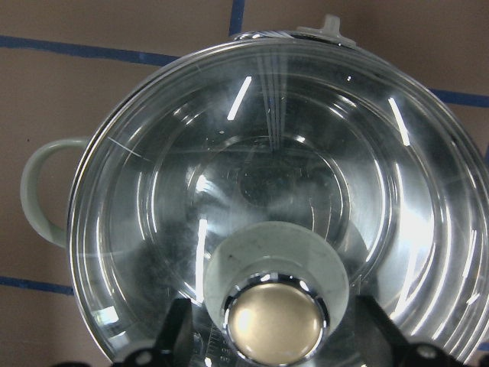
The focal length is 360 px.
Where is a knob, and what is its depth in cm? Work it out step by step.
Pixel: (275, 325)
Edge pixels: (240, 351), (308, 296)
Apparent size = √((308 − 240)² + (351 − 296)²) = 87 px
True size ≈ 3.7 cm
Distance = focal length × true size ÷ apparent size = 360 × 3.7 ÷ 87 = 15.3 cm
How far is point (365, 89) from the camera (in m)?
0.17
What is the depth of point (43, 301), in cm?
36.5
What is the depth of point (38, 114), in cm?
32.5
